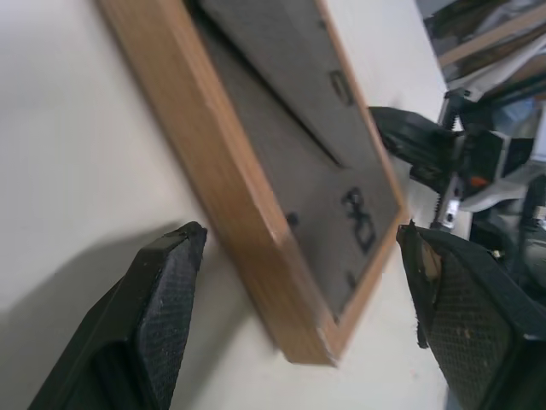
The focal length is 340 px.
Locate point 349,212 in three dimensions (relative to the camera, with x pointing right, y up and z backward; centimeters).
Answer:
(3.3, -0.3, -14.7)

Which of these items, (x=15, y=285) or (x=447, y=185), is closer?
(x=15, y=285)

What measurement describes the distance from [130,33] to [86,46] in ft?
0.044

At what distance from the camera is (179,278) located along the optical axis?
0.262 feet

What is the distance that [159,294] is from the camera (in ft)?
0.220

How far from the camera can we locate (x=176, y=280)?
7.8 centimetres

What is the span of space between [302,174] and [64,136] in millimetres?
74

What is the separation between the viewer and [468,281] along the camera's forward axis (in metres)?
0.068

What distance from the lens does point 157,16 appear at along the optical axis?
0.090 metres

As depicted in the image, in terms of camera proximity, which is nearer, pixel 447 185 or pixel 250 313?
pixel 250 313

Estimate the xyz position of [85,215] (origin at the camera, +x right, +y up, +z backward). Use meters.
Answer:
(-0.048, -0.002, -0.086)

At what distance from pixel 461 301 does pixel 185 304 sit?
64 millimetres

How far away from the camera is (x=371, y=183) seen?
0.580 feet

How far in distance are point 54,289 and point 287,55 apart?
11.4 cm

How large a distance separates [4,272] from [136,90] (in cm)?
6.2

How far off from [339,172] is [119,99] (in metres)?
0.091

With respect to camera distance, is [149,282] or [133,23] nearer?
[149,282]

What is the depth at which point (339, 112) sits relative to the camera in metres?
0.166

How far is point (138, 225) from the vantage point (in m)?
0.096

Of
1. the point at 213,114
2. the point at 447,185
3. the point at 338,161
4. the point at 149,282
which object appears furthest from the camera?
the point at 447,185

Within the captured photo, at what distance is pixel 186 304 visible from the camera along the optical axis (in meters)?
0.085

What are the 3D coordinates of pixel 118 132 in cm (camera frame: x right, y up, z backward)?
(-4.5, 2.2, -9.8)

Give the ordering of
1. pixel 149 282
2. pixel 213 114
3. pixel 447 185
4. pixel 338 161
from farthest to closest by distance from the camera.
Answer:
pixel 447 185
pixel 338 161
pixel 213 114
pixel 149 282
